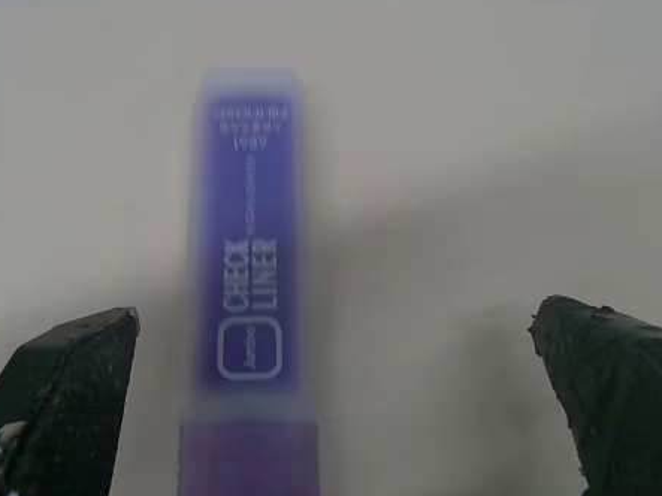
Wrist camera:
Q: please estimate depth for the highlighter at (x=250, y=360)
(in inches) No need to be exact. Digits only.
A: 4
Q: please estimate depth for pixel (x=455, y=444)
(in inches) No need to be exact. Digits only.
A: 4
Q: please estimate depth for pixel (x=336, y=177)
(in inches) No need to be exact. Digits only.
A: 5
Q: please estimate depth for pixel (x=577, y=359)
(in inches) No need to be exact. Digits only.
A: 4
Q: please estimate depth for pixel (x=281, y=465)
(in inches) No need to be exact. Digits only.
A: 4
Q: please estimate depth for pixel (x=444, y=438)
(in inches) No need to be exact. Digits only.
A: 4
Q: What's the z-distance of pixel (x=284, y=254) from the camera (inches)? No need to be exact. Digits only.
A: 5
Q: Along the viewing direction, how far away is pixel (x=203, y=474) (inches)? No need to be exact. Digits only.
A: 4
